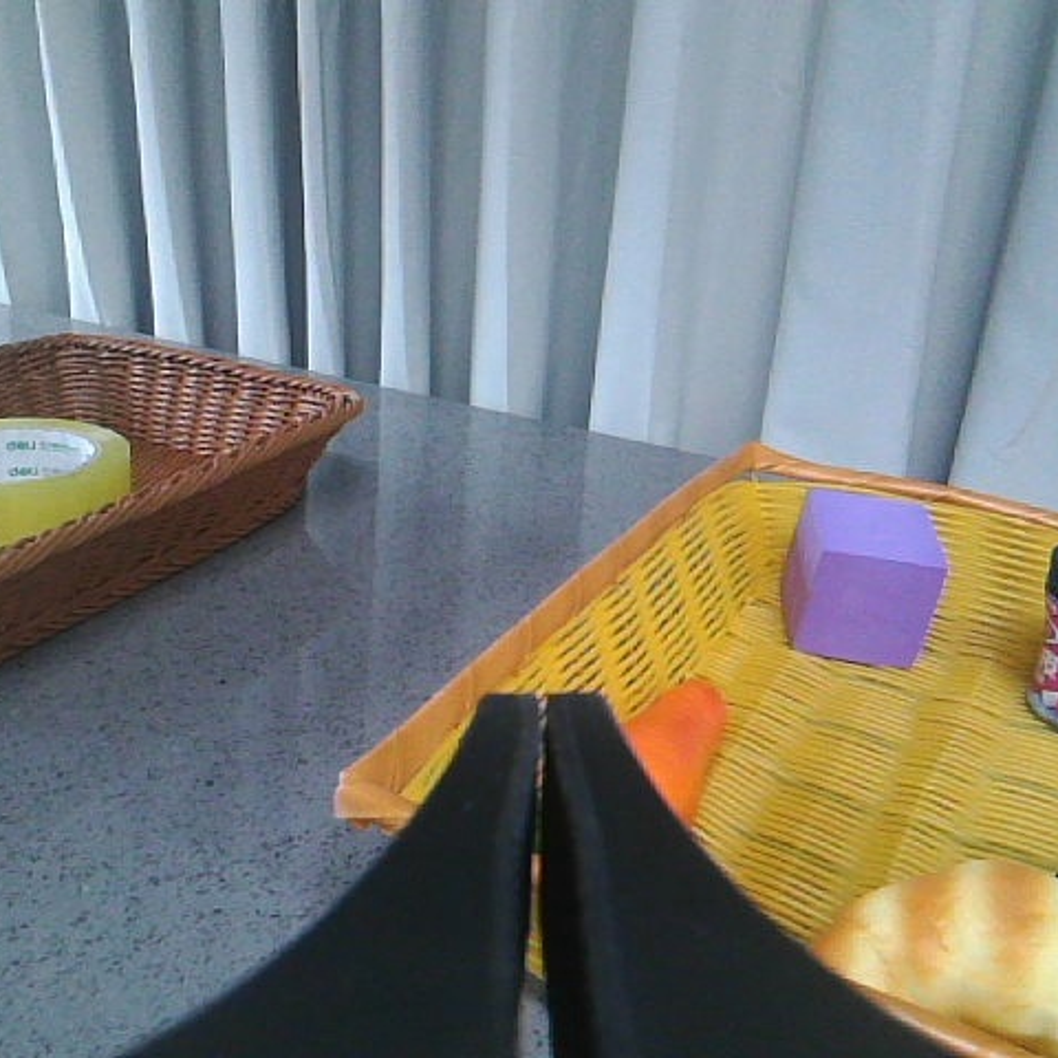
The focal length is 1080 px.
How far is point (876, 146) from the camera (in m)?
0.691
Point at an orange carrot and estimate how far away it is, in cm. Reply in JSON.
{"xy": [673, 737], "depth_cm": 39.3}
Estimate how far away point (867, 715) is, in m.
0.482
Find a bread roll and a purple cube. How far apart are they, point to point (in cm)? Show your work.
Bread roll: at (986, 942), depth ≈ 29.8 cm
Purple cube: at (865, 571), depth ≈ 49.5 cm
Gap across the image ≈ 9.2 cm
Depth gap = 49.5 - 29.8 = 19.7 cm
Distance = √(gap across the image² + depth gap²) = √(9.2² + 19.7²) = 21.7 cm
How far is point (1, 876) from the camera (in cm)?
36.6
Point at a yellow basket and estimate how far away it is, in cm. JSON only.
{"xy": [860, 776], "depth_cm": 44.0}
